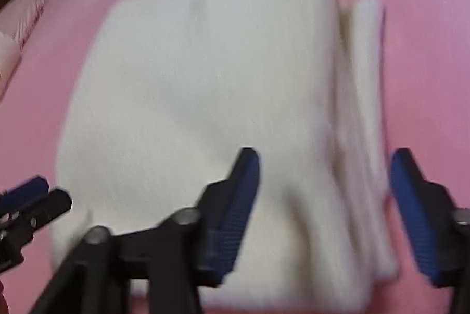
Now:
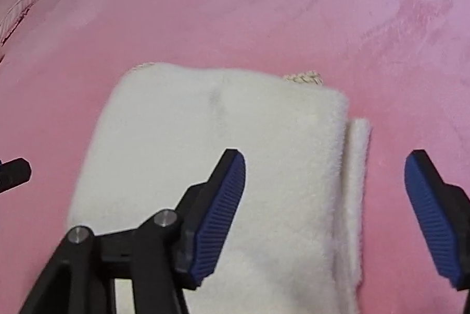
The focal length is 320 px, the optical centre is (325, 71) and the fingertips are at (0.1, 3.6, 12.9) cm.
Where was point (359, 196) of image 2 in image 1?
[376, 77]
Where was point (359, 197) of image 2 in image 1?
[375, 78]
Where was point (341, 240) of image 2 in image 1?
[351, 128]
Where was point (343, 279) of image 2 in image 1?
[358, 182]
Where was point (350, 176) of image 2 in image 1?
[361, 54]
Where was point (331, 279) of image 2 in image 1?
[334, 182]
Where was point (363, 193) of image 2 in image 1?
[381, 74]
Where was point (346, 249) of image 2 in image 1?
[362, 140]
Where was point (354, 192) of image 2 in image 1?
[367, 71]
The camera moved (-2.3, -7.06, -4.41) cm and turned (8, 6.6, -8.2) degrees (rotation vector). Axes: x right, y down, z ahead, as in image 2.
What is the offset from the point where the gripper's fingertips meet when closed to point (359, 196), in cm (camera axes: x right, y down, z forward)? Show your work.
Same point in image 1: (376, 77)
Lens distortion: too large to triangulate
Depth ≈ 26.0 cm
Right of the camera ≈ 3.0 cm
Down from the camera ≈ 10.7 cm
Offset = (right, down, depth) − fingertips = (3.0, 10.7, 26.0) − (0.1, 3.6, 12.9) = (2.9, 7.1, 13.1) cm
Between the fingers? no
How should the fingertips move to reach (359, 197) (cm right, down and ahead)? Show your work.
Same point in image 1: (375, 78)
Lens distortion: too large to triangulate
Depth ≈ 25.9 cm
Right of the camera ≈ 2.9 cm
Down from the camera ≈ 10.8 cm
Offset = (right, down, depth) − fingertips = (2.9, 10.8, 25.9) − (0.1, 3.6, 12.9) = (2.8, 7.2, 13.0) cm
Between the fingers? no
